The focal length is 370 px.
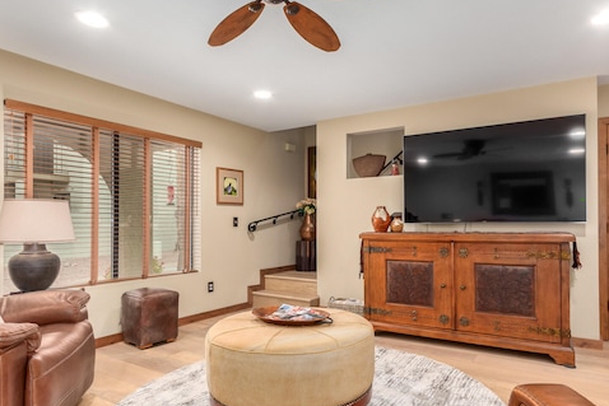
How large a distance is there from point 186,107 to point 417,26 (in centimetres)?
278

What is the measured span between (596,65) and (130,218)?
14.3 ft

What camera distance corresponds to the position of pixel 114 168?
372cm

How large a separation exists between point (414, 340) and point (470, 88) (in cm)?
246

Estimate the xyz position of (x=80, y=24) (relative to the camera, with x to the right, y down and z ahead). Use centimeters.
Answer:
(-140, -112, 256)

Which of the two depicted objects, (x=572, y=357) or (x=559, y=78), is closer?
(x=572, y=357)

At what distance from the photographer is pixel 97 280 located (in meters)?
3.50

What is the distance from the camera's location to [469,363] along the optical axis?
280 cm

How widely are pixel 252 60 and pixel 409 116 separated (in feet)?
6.14

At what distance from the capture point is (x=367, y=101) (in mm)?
3916

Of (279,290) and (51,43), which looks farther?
(279,290)

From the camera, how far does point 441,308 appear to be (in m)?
3.25

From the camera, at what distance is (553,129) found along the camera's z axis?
3.11 meters

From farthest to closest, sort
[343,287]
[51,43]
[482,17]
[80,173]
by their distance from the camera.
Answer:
1. [343,287]
2. [80,173]
3. [51,43]
4. [482,17]

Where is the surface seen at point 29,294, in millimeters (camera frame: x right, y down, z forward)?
(-1685, 577, 2435)

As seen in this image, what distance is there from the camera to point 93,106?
3539 millimetres

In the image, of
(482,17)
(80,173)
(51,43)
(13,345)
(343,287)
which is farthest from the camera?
(343,287)

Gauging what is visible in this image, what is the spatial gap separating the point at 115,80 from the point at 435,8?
2791 mm

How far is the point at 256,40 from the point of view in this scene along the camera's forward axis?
2.69 m

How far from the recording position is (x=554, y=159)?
310 cm

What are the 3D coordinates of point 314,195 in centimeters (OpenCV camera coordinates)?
(17, -10, 583)

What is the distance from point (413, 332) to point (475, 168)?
5.47 feet
